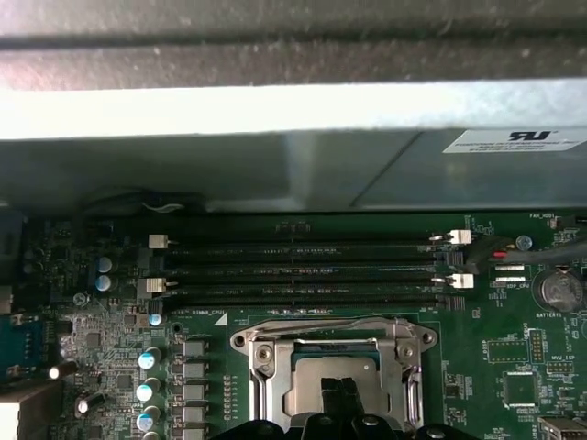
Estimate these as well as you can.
How much more distant from the viewpoint is pixel 405,315 than pixel 505,192? A rough figure will do. -> 33 millimetres
How much more distant from the viewpoint is pixel 217,348 than pixel 51,203? A rough figure will do. -> 25 millimetres
Guess how far pixel 52,243 is from the lens. A rough figure will do. -> 189 millimetres
distance camera pixel 556,133
A rough figure will do. -> 76 millimetres
What's the depth of pixel 26,305 in this frame? A rough figure will do. -> 170 millimetres
how far pixel 217,348 from pixel 52,243
A rough figure will do. -> 103 millimetres
In three-dimensional space, how far apart are pixel 505,192 and pixel 405,315? A rough figure will do. -> 75 millimetres
